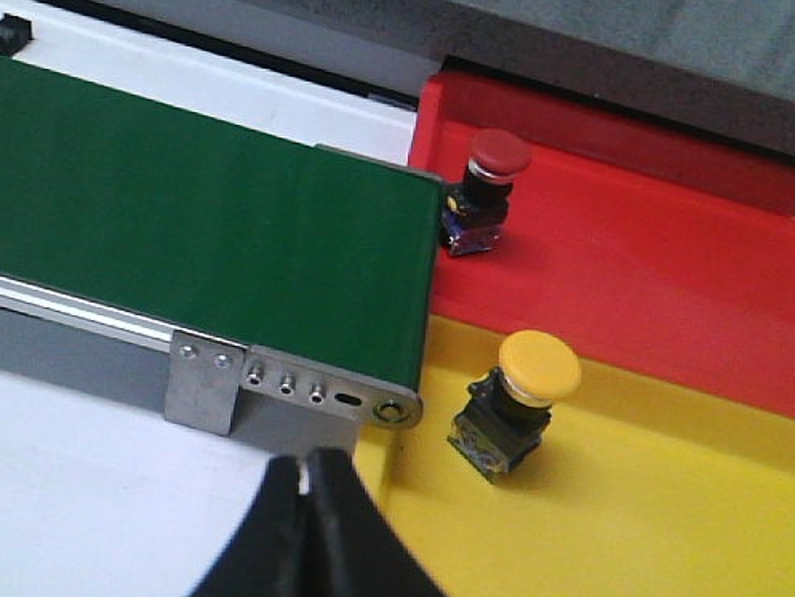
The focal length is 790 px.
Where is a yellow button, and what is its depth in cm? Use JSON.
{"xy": [538, 362], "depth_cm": 35.5}
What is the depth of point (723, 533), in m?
0.403
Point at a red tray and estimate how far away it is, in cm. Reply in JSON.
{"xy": [658, 247], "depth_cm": 54.9}
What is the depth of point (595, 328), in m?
0.484
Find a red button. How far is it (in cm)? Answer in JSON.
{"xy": [498, 151], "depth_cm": 46.1}
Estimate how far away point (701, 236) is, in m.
0.566
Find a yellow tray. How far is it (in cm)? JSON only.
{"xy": [640, 562], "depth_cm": 38.3}
